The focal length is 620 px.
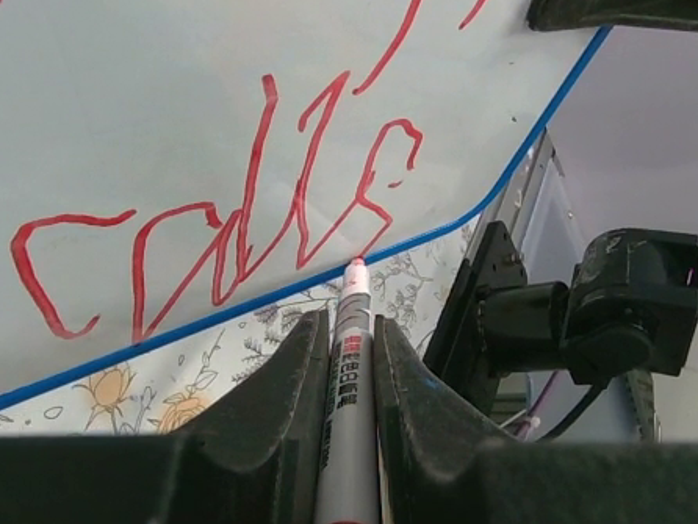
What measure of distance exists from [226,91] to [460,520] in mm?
89

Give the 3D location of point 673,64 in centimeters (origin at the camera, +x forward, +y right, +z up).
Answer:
(55.3, 29.8, 18.1)

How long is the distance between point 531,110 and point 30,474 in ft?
0.62

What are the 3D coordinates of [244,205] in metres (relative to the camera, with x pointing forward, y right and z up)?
(0.143, -0.024, 0.013)

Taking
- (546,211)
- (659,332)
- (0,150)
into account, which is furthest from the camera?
(546,211)

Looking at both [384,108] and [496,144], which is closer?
[384,108]

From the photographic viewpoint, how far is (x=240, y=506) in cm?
4.7

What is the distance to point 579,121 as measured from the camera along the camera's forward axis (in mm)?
629

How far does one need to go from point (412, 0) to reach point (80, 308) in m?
0.10

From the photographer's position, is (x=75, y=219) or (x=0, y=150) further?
(x=75, y=219)

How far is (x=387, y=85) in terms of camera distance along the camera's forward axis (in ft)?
0.46

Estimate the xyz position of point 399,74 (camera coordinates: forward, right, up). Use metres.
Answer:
(0.139, 0.012, 0.043)

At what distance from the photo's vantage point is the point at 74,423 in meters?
0.20

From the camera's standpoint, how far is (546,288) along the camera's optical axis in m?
0.41

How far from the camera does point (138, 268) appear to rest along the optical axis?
5.39 inches

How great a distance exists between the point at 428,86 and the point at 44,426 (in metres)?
0.16

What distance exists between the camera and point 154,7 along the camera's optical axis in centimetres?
9.0

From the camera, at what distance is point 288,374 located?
102mm

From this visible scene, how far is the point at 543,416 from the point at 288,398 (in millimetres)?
487

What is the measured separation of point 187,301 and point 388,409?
8.9 centimetres

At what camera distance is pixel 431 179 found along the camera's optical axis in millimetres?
192

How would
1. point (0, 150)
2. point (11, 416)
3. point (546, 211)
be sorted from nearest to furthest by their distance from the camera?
1. point (0, 150)
2. point (11, 416)
3. point (546, 211)
